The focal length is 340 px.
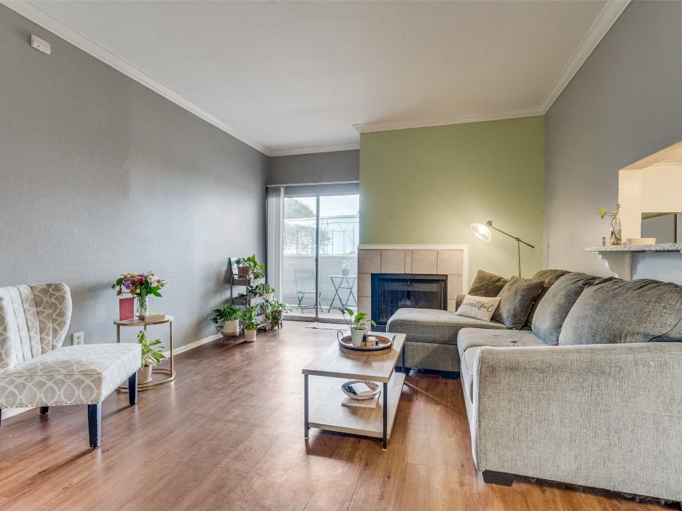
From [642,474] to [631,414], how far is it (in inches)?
10.1

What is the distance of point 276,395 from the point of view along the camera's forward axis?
103 inches

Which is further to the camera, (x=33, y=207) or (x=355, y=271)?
(x=355, y=271)

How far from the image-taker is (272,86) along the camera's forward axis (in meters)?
3.44

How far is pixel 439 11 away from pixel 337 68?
1026 millimetres

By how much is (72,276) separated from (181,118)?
200cm

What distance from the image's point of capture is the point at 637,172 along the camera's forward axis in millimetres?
2026

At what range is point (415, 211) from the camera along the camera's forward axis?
4.35 m

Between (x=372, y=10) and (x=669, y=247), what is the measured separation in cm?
220

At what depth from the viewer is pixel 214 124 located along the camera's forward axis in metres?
4.26

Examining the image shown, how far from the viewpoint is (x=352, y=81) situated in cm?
330

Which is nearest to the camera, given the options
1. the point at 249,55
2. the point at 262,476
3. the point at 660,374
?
the point at 660,374

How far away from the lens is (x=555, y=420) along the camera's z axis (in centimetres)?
145

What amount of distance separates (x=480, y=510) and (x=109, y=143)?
11.8ft

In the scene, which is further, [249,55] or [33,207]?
[249,55]

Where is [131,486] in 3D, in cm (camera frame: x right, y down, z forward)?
(-97, 107, 161)

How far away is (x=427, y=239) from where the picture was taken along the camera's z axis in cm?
431

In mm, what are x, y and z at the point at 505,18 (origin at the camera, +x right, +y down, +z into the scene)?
(1154, -1664, 2383)

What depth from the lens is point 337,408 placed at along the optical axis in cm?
218

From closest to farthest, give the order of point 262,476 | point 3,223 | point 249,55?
1. point 262,476
2. point 3,223
3. point 249,55

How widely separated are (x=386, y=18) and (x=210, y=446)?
117 inches

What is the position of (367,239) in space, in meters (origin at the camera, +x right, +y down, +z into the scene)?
(0.35, -0.21, 4.53)
